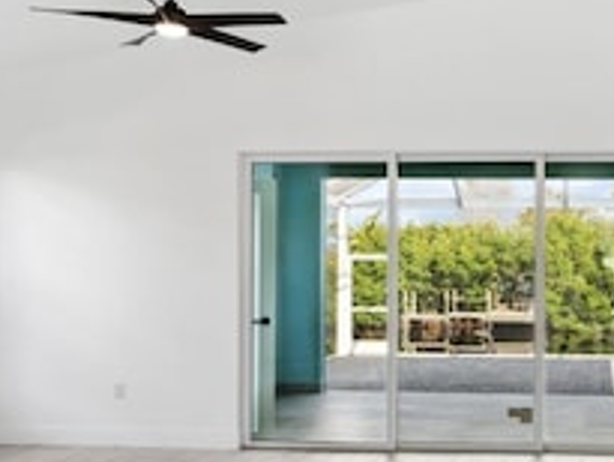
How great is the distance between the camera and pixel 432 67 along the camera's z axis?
21.7ft

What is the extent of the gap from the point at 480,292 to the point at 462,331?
32 cm

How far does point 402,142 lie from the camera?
6.67 meters

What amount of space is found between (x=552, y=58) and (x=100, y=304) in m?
3.79

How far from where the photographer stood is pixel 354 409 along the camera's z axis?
22.6 feet

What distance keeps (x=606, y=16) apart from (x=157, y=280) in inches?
150

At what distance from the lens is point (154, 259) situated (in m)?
7.21

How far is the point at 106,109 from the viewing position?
24.3ft

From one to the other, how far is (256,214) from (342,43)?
4.65 feet

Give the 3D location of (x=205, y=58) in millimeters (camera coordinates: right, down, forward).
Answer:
(-675, -1258, 7171)

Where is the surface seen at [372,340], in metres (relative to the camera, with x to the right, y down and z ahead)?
(0.51, 0.81, 6.83)

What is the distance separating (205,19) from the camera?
204 inches

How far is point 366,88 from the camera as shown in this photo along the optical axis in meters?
6.78

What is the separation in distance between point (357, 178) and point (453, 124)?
85 cm

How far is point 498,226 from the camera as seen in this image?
6585 mm

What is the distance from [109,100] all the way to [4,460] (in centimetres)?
265

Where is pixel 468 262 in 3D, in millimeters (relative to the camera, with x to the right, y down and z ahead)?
(1199, 229, 6644)

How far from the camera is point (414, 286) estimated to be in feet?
22.1
